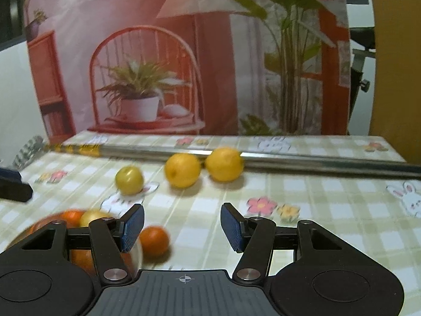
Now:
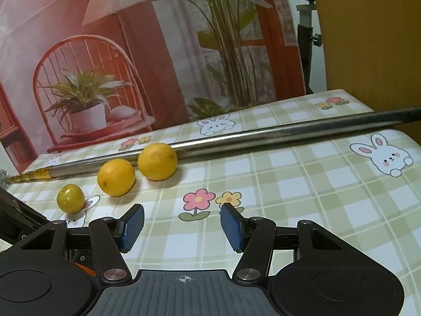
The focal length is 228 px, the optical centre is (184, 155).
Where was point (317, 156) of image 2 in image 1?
[361, 190]
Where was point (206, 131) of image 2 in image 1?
[264, 147]
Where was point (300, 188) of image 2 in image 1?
[346, 212]
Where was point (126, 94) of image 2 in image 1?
[183, 94]
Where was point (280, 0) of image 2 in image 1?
[343, 42]
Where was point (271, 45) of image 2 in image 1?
[327, 81]
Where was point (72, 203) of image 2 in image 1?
[132, 185]
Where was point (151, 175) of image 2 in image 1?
[218, 175]
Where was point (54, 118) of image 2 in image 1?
[103, 99]
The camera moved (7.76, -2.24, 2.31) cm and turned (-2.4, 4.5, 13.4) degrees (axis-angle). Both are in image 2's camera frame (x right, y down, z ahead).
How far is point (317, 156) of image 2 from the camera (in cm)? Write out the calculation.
Match in image 1: (361, 190)
Lens distortion: too large to triangulate
Depth ≈ 27.8 cm
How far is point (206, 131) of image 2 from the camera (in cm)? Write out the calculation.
Match in image 1: (264, 147)
Lens distortion: too large to triangulate
Depth ≈ 45.0 cm
